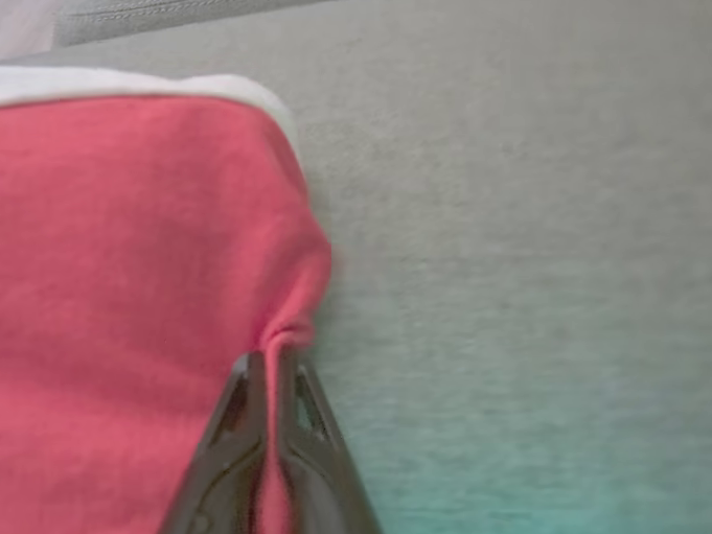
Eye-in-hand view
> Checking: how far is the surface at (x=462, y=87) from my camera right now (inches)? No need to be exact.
7
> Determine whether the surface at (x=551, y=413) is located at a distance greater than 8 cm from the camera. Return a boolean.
True
